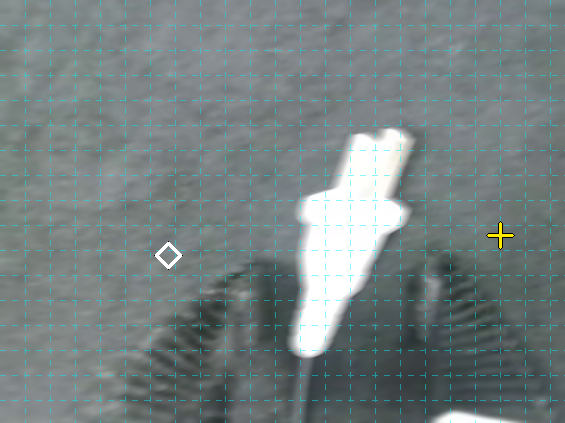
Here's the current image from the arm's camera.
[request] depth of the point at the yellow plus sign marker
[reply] The point at the yellow plus sign marker has a depth from the camera of 4.6 inches.
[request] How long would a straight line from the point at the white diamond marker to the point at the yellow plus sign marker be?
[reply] The point at the white diamond marker and the point at the yellow plus sign marker sit about 3.0 inches from each other.
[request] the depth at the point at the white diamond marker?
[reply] From the viewpoint of this photo, the point at the white diamond marker is 4.7 inches away.
